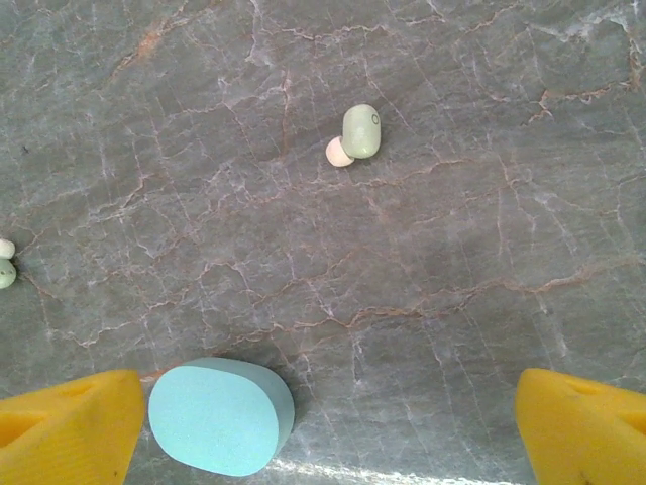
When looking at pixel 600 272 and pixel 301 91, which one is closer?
pixel 600 272

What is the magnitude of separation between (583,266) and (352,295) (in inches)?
3.46

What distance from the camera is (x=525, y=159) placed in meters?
0.151

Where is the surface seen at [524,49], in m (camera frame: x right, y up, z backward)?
(0.078, 0.075, -0.154)

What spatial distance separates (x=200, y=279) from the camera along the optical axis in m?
0.188

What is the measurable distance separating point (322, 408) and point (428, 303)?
64 millimetres

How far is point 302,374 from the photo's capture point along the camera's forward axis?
0.171 meters

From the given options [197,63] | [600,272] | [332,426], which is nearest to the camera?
[600,272]

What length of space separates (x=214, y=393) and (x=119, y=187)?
0.120m

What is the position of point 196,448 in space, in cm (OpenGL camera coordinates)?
(-5.2, -8.4, -15.7)

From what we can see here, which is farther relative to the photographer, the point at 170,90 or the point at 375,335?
the point at 170,90

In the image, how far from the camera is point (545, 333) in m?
0.146

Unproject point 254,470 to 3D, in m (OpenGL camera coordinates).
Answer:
(-0.028, -0.088, -0.150)

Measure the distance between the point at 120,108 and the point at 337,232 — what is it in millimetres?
138

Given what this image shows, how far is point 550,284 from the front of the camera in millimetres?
146

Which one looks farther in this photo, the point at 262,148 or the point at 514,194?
the point at 262,148

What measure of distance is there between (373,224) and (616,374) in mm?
103

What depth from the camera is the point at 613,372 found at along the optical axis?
0.455ft

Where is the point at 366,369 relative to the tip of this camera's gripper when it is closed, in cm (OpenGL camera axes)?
(1.6, -1.9, -7.0)

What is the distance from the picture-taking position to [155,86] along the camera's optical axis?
0.665 feet

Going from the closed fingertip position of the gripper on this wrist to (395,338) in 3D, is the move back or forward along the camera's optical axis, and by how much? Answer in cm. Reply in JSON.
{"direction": "forward", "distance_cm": 6.8}

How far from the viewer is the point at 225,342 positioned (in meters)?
0.182

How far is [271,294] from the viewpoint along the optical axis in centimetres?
17.7

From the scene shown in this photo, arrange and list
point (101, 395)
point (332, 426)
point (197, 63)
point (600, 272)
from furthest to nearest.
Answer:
point (197, 63)
point (332, 426)
point (600, 272)
point (101, 395)

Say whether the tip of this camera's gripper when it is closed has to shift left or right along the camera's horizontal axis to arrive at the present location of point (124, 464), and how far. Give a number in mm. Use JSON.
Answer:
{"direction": "left", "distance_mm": 45}

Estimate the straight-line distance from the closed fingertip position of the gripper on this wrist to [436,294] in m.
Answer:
0.079

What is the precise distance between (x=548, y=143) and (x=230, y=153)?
136mm
